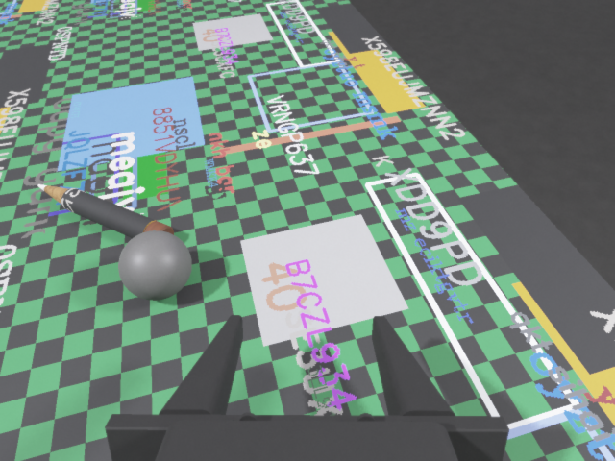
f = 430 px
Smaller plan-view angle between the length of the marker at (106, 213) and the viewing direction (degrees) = 61
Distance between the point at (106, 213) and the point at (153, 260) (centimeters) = 8.0
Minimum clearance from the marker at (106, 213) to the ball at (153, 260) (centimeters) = 0.7
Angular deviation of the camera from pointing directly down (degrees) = 42
